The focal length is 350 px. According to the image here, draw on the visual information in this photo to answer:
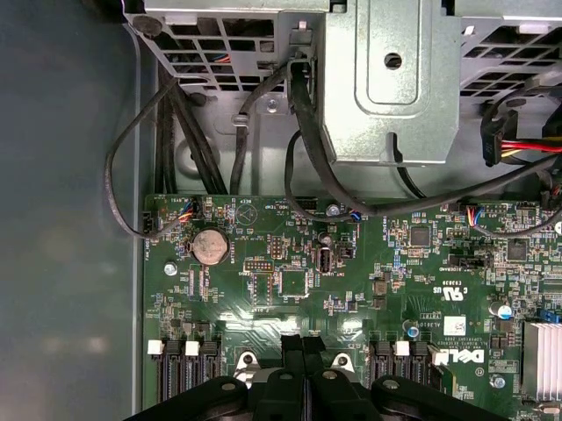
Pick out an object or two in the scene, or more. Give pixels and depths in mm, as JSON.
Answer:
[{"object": "grey metal drive cage", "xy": [385, 79], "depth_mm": 121}, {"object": "finned heatsink", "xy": [541, 360], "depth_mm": 195}, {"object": "mobo", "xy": [351, 289], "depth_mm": 205}]

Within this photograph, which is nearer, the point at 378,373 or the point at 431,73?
the point at 431,73

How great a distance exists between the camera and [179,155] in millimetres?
219

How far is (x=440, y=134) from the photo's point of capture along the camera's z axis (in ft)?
0.40

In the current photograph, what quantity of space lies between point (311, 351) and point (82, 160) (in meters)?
0.12

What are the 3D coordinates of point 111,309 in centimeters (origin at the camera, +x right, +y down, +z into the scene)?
(-8.5, 4.8, 17.4)

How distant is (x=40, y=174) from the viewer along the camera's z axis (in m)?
0.12

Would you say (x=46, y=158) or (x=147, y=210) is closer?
(x=46, y=158)

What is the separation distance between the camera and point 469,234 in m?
0.20

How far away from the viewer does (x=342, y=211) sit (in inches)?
8.01

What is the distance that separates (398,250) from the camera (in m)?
0.20

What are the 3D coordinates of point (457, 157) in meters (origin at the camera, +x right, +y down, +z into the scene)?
(0.112, -0.036, 0.217)

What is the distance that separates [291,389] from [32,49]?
13.8cm

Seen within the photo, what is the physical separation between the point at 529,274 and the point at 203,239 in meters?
0.19

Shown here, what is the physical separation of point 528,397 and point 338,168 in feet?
0.58

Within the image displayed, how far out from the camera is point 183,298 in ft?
0.67

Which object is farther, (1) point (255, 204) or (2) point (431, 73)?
(1) point (255, 204)

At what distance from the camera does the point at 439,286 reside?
0.20 metres
